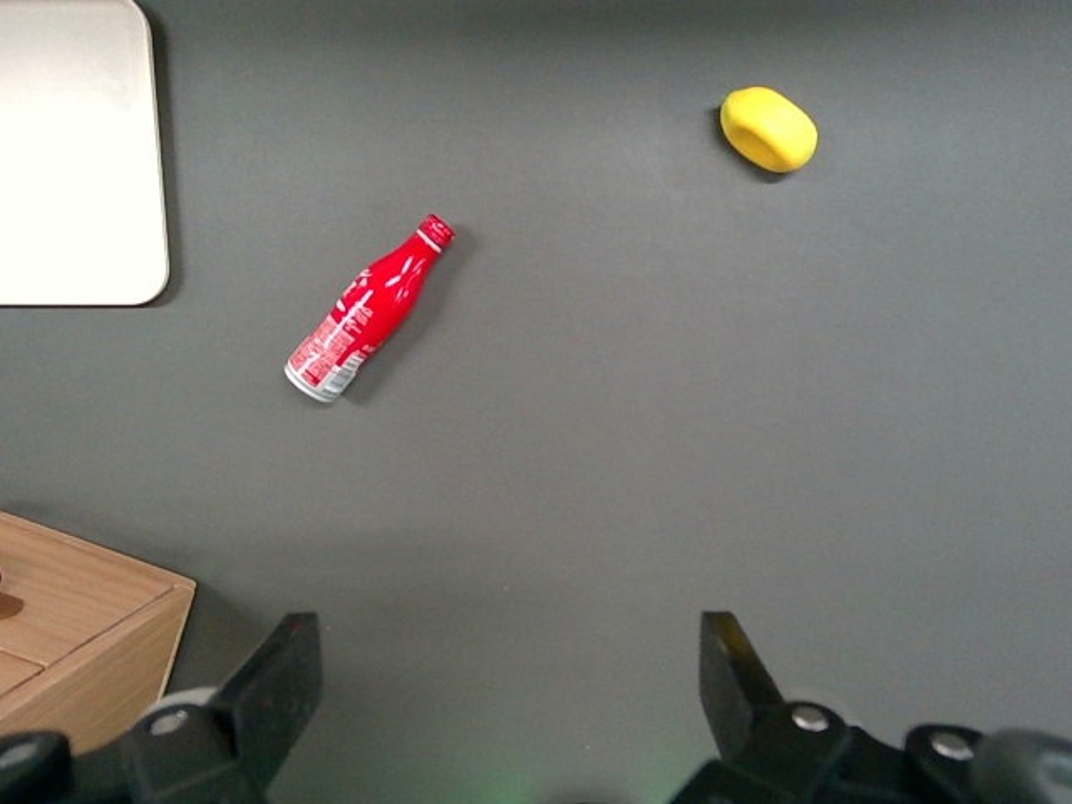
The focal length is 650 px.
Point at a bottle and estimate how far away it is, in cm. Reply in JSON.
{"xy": [377, 300], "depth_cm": 53.9}
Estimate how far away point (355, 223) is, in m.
0.582
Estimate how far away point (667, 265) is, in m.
0.582
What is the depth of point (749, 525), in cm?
61.0
